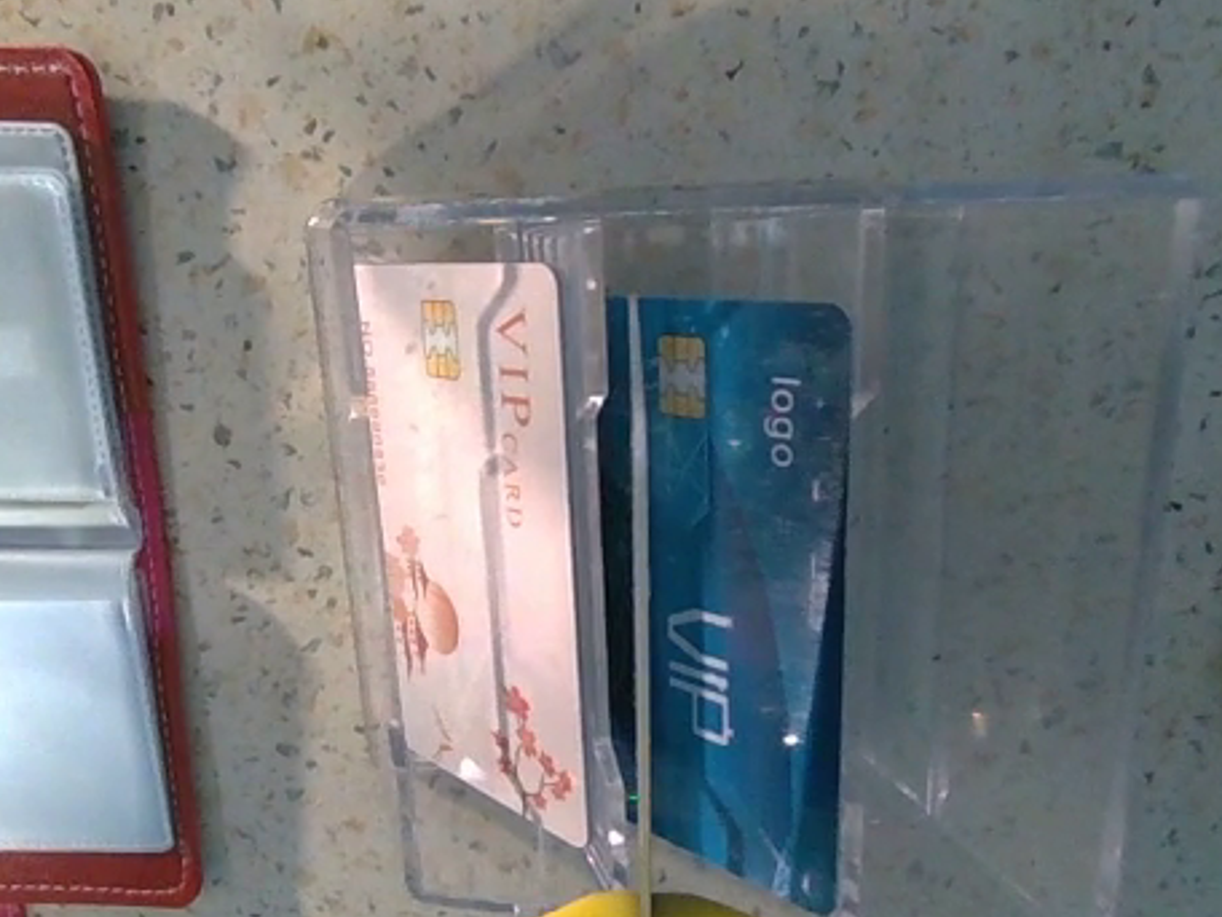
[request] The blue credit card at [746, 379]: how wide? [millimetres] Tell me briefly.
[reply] Just about 33 mm.
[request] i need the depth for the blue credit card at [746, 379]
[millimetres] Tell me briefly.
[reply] The depth is 134 mm.
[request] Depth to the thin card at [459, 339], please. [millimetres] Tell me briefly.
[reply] The camera is 146 mm from the thin card at [459, 339].
